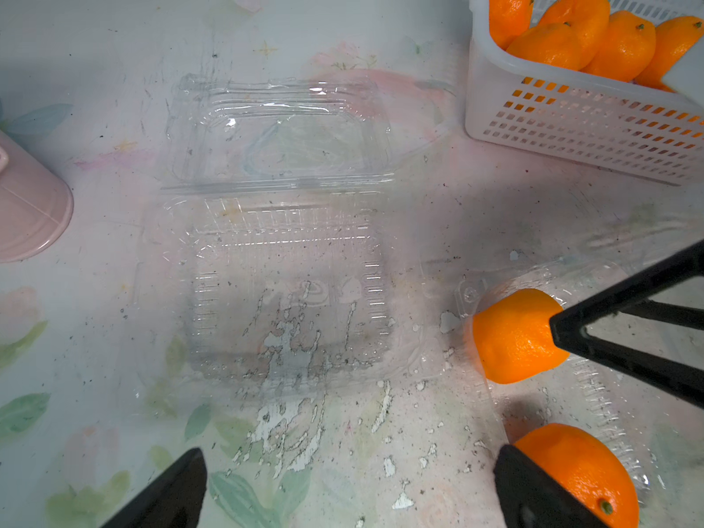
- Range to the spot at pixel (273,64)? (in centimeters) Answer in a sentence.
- From the lens, the spot at pixel (273,64) is about 36.8 cm away.
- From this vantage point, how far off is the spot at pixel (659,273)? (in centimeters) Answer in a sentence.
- Relative to the camera, the spot at pixel (659,273) sits at a depth of 11.7 cm.
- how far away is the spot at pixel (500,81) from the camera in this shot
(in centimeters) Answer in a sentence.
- The camera sees the spot at pixel (500,81) at a depth of 27.6 cm.
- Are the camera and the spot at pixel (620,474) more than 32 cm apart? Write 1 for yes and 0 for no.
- 0
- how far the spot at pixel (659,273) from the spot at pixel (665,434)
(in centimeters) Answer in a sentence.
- In the real scene, the spot at pixel (659,273) and the spot at pixel (665,434) are separated by 24.6 cm, point to point.
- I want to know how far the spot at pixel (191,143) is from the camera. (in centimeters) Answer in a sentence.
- The spot at pixel (191,143) lies at roughly 31.7 cm from the camera.
